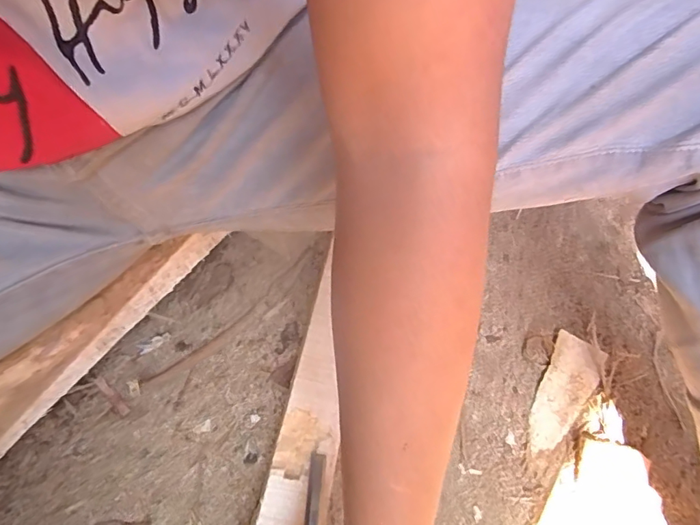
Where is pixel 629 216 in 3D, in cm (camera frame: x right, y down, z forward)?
(34.3, -5.7, 55.6)

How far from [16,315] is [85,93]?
0.17 metres

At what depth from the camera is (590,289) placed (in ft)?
1.65

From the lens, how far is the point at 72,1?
20.7cm

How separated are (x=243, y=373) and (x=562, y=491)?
1.010 feet

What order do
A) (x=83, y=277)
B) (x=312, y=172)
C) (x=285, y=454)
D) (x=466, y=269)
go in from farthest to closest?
(x=285, y=454) → (x=83, y=277) → (x=312, y=172) → (x=466, y=269)

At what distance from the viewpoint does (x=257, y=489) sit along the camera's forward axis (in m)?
0.40

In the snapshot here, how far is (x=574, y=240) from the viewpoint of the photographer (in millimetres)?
543

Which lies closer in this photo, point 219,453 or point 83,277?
point 83,277

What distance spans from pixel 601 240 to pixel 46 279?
544 mm

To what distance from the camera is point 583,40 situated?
24.8 cm

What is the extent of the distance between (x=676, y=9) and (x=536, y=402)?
326 mm

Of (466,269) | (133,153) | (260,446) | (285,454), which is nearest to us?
(466,269)

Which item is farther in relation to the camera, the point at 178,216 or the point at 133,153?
the point at 178,216

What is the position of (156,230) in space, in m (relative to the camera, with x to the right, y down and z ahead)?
(-0.127, -0.021, 0.318)

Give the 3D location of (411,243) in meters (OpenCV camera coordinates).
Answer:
(0.023, -0.007, 0.169)

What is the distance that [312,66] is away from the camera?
0.28 meters

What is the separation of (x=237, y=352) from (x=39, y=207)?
0.803ft

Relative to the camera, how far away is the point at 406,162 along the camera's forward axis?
0.553 ft

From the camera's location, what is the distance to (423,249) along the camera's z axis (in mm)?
168

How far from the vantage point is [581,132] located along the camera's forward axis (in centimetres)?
24.9

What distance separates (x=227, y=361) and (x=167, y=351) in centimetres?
7.0

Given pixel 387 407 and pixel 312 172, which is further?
pixel 312 172
